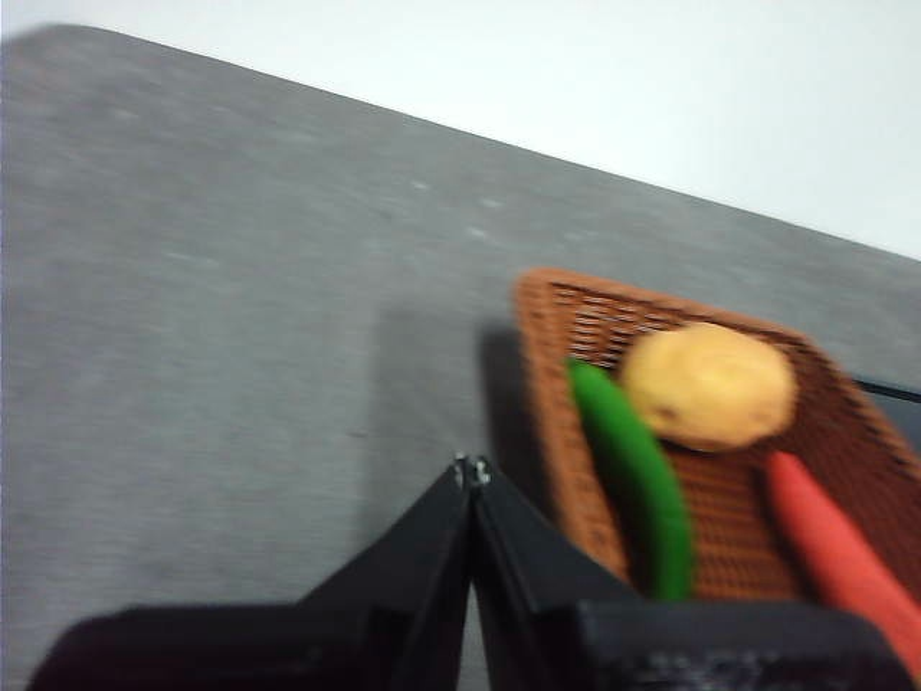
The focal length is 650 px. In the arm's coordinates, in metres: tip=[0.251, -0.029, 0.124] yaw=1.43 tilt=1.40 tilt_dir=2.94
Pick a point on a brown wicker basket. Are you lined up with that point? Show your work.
Brown wicker basket: pixel (576, 308)
Spot straight below the gripper: below the picture
Gap right in the picture ≈ 0.083 m
Gap up in the picture ≈ 0.230 m
Picture right, in the arm's axes = (cos(yaw), sin(yaw)) = (cos(1.43), sin(1.43)) = (0.140, 0.990)
Picture up, in the arm's axes = (-sin(yaw), cos(yaw)) = (-0.990, 0.140)
Move = gap right * picture right + gap up * picture up = 0.083 * (0.140, 0.990) + 0.230 * (-0.990, 0.140) = (-0.216, 0.114) m
Target = tip + move = (0.251, -0.029) + (-0.216, 0.114) = (0.035, 0.085) m
Length of the move = sqrt((-0.216)^2 + 0.114^2) = 0.244 m
Lined up (within 0.02 m)? 0.244 >= 0.02, so no
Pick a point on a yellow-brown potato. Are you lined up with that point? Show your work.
Yellow-brown potato: pixel (708, 386)
Spot straight below the gripper: below the picture
Gap right in the picture ≈ 0.138 m
Gap up in the picture ≈ 0.162 m
Picture right, in the arm's axes = (cos(yaw), sin(yaw)) = (cos(1.43), sin(1.43)) = (0.140, 0.990)
Picture up, in the arm's axes = (-sin(yaw), cos(yaw)) = (-0.990, 0.140)
Move = gap right * picture right + gap up * picture up = 0.138 * (0.140, 0.990) + 0.162 * (-0.990, 0.140) = (-0.141, 0.159) m
Target = tip + move = (0.251, -0.029) + (-0.141, 0.159) = (0.110, 0.130) m
Length of the move = sqrt((-0.141)^2 + 0.159^2) = 0.213 m
Lined up (within 0.02 m)? 0.213 >= 0.02, so no
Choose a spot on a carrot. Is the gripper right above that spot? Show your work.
Carrot: pixel (842, 553)
Spot straight below the gripper: below the picture
Gap right in the picture ≈ 0.191 m
Gap up in the picture ≈ 0.095 m
Picture right, in the arm's axes = (cos(yaw), sin(yaw)) = (cos(1.43), sin(1.43)) = (0.140, 0.990)
Picture up, in the arm's axes = (-sin(yaw), cos(yaw)) = (-0.990, 0.140)
Move = gap right * picture right + gap up * picture up = 0.191 * (0.140, 0.990) + 0.095 * (-0.990, 0.140) = (-0.067, 0.202) m
Target = tip + move = (0.251, -0.029) + (-0.067, 0.202) = (0.184, 0.173) m
Length of the move = sqrt((-0.067)^2 + 0.202^2) = 0.213 m
Lined up (within 0.02 m)? 0.213 >= 0.02, so no
